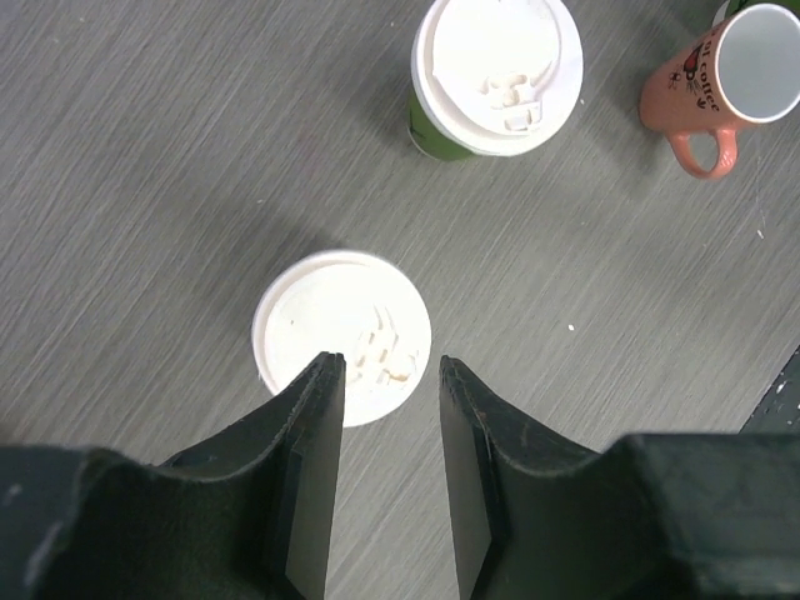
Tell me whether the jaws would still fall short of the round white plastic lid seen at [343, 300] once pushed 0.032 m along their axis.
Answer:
Yes.
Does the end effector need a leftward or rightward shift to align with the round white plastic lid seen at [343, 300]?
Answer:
Left.
